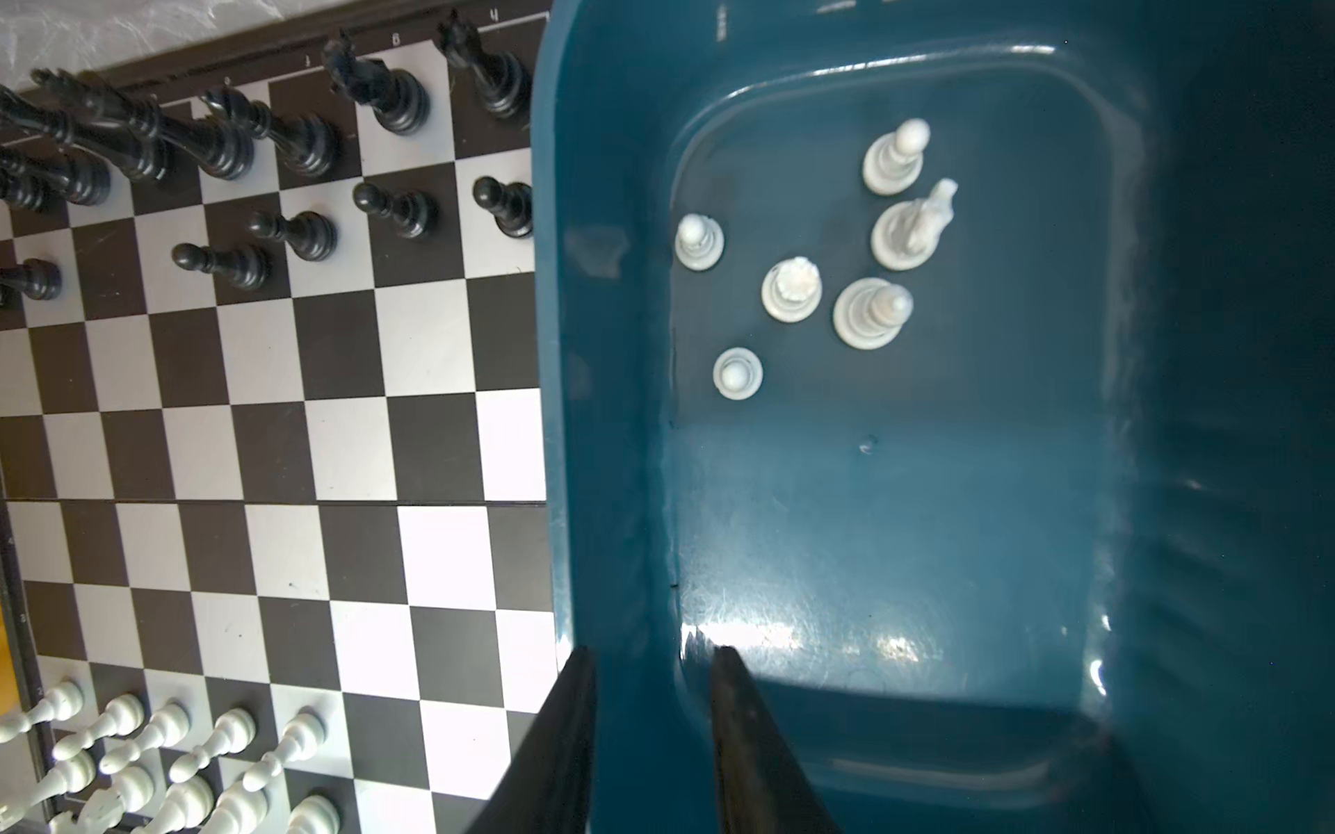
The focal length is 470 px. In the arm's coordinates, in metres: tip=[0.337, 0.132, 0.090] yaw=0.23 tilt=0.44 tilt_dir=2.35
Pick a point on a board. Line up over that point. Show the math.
Board: pixel (275, 488)
Going straight down, the gripper lands at: (696, 536)
Gap right in the picture ~ -0.161 m
Gap up in the picture ~ 0.012 m
Picture right, in the arm's axes = (cos(yaw), sin(yaw)) = (cos(0.23), sin(0.23)) = (0.974, 0.228)
Picture up, in the arm's axes = (-sin(yaw), cos(yaw)) = (-0.228, 0.974)
Move = gap right * picture right + gap up * picture up = -0.161 * (0.974, 0.228) + 0.012 * (-0.228, 0.974) = (-0.160, -0.025) m
New position = tip + move = (0.337, 0.132) + (-0.160, -0.025) = (0.177, 0.107) m
Distance to move = sqrt((-0.160)**2 + (-0.025)**2) = 0.162 m
Lined up before the move (within 0.02 m)? 0.162 >= 0.02, so no
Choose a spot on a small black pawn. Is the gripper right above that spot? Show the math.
Small black pawn: pixel (308, 233)
Going straight down, the gripper lands at: (696, 536)
Gap right in the picture ~ -0.128 m
Gap up in the picture ~ 0.098 m
Picture right, in the arm's axes = (cos(yaw), sin(yaw)) = (cos(0.23), sin(0.23)) = (0.974, 0.228)
Picture up, in the arm's axes = (-sin(yaw), cos(yaw)) = (-0.228, 0.974)
Move = gap right * picture right + gap up * picture up = -0.128 * (0.974, 0.228) + 0.098 * (-0.228, 0.974) = (-0.147, 0.066) m
New position = tip + move = (0.337, 0.132) + (-0.147, 0.066) = (0.190, 0.198) m
Distance to move = sqrt((-0.147)**2 + 0.066**2) = 0.161 m
Lined up (within 0.02 m)? 0.161 >= 0.02, so no
